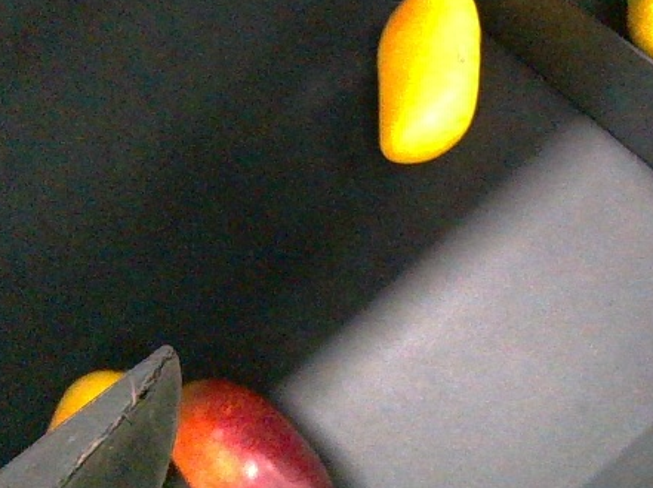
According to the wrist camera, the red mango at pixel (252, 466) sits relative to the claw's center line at 0.179 metres down.
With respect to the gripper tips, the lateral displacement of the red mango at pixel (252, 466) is 0.070 metres left.
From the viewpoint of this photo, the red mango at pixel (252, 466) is 0.298 metres away.
